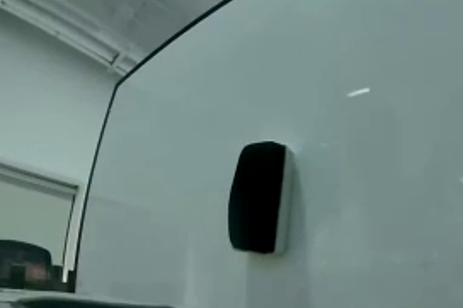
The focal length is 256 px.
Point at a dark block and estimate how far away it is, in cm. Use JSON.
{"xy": [256, 198], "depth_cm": 24.6}
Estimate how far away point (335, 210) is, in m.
0.230
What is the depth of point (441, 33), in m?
0.210
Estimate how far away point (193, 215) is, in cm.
33.6
